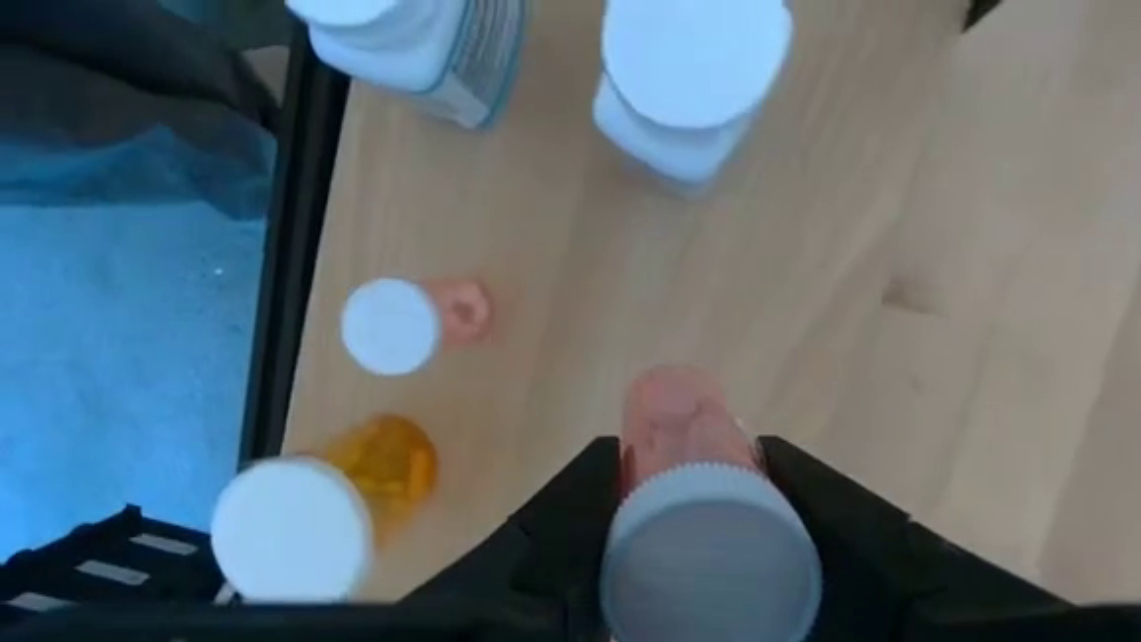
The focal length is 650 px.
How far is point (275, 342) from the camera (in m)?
0.285
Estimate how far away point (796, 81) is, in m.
0.213
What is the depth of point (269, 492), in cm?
17.9
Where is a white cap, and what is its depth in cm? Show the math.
Pixel: (291, 524)
Endpoints: (212, 530), (372, 530)
Apparent size = 372 − 212 = 160 px
Real size ≈ 4.5 cm
Distance = focal length × real size ÷ apparent size = 650 × 4.5 ÷ 160 = 18.3 cm
